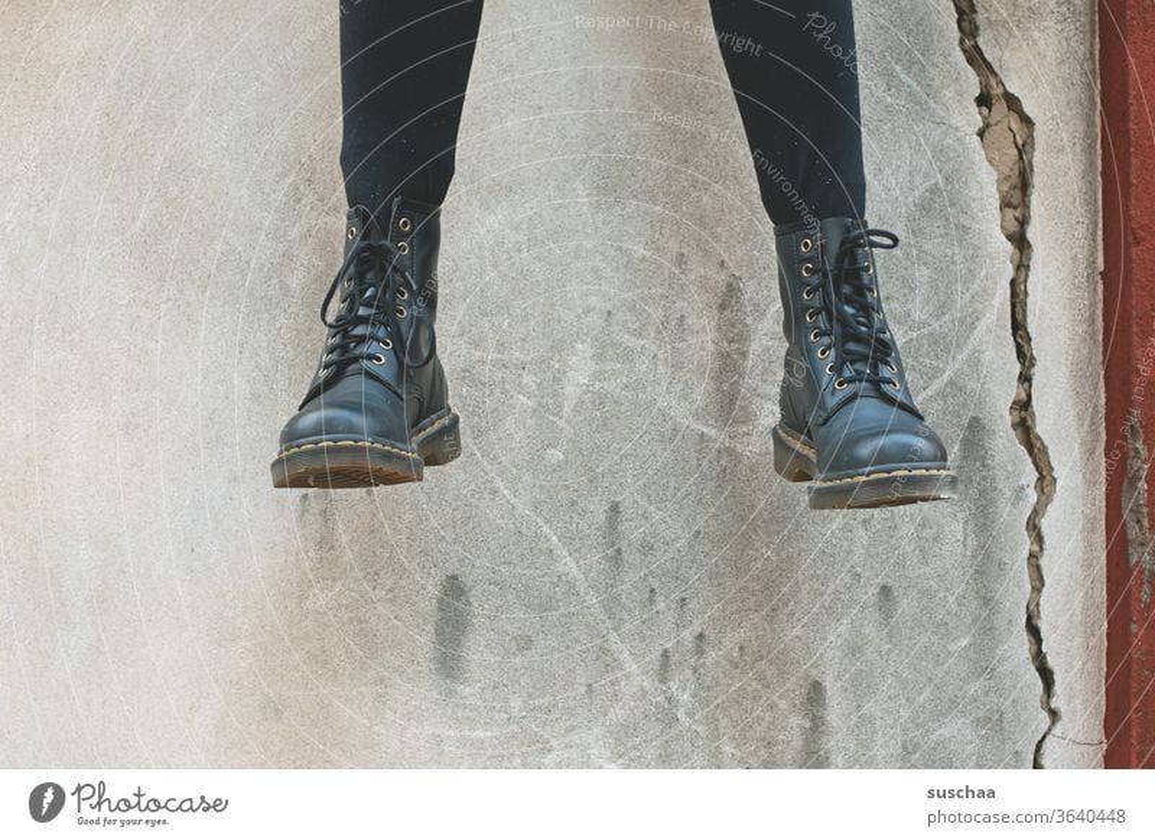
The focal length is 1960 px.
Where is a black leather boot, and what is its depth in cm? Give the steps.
Pixel: (846, 377)
Opposite edges: (814, 224), (875, 504)
Apparent span = √((875 − 814)² + (504 − 224)²) = 287 px
Physical span ≈ 20.1 cm
Depth = focal length × physical span ÷ apparent span = 1960 × 20.1 ÷ 287 = 137.3 cm
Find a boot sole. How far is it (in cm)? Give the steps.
Pixel: (368, 459)
Opposite edges: (273, 477), (459, 442)
Apparent span = √((459 − 273)² + (477 − 442)²) = 189 px
Physical span ≈ 12.7 cm
Depth = focal length × physical span ÷ apparent span = 1960 × 12.7 ÷ 189 = 131.7 cm
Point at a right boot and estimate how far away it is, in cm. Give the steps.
Pixel: (376, 365)
Opposite edges: (350, 487), (410, 201)
Apparent span = √((410 − 350)² + (487 − 201)²) = 292 px
Physical span ≈ 20.3 cm
Depth = focal length × physical span ÷ apparent span = 1960 × 20.3 ÷ 292 = 136.3 cm
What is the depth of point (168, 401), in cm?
155.1
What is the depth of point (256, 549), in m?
1.549
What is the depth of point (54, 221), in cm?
156.1
